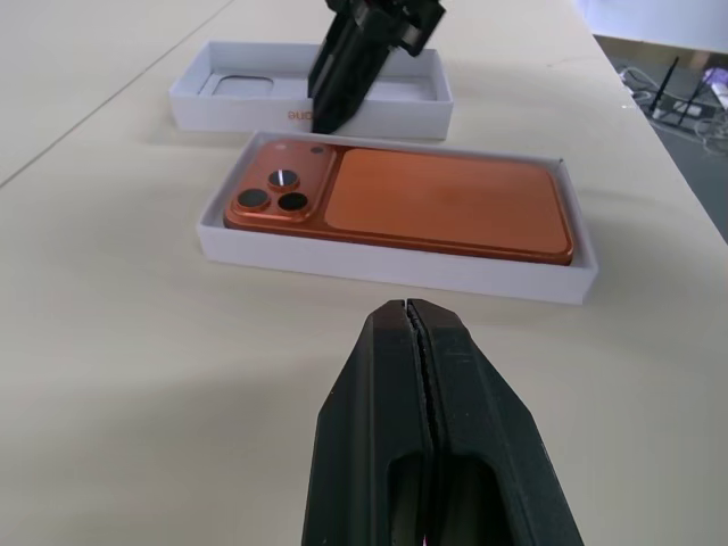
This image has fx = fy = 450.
**Tell me if the spot at [713, 237] is nearer to the camera than 0.1m. Reply YES or NO.**
NO

**How big is the depth gap between the spot at [522, 299] and the spot at [497, 380]?**
It's 0.125m deeper.

**Looking at this photo, what's the depth of the spot at [264, 164]?**
Roughly 0.221m from the viewpoint.

**Judging by depth only, is the spot at [615, 104] nearer to the viewer than the spot at [560, 238]? Reply YES or NO.**
NO

**Please report the distance between the lens and the spot at [407, 303].**
0.093m from the camera.

**Find the distance between the spot at [560, 238] and the spot at [264, 164].**
roughly 0.143m

